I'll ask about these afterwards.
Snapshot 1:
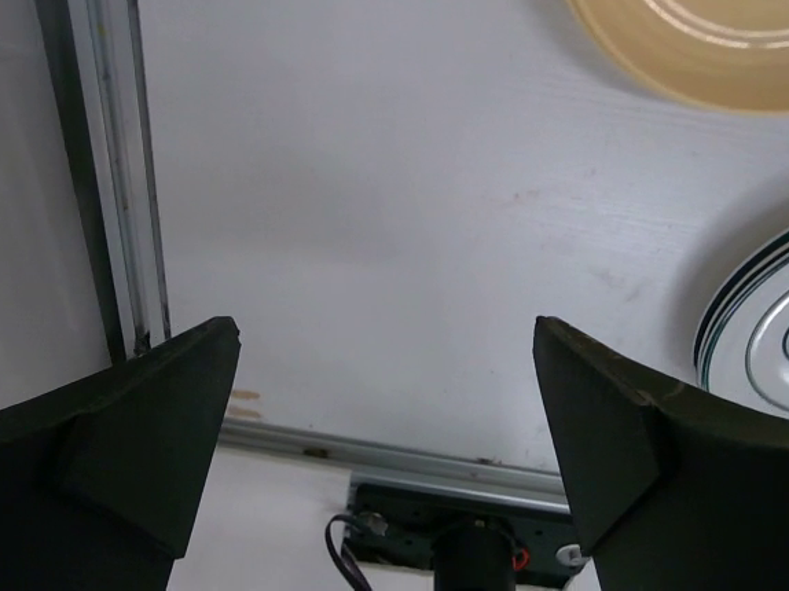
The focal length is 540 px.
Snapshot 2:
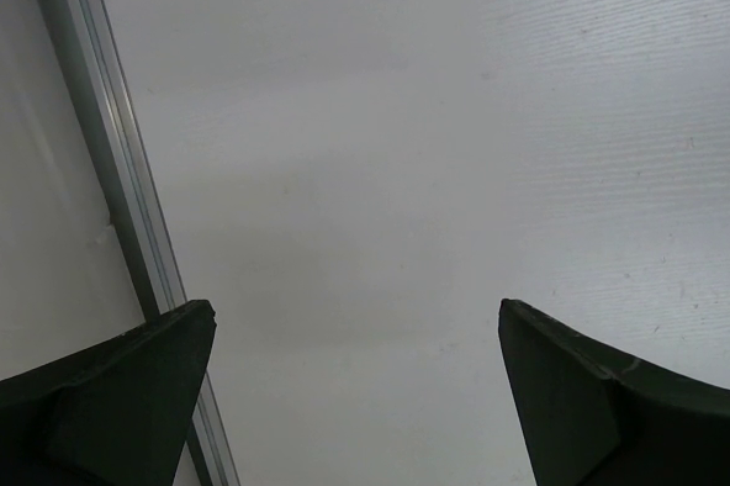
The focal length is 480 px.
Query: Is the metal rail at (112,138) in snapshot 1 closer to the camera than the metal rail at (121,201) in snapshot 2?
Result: yes
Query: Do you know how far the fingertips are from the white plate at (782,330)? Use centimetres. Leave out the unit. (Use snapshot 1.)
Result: 26.9
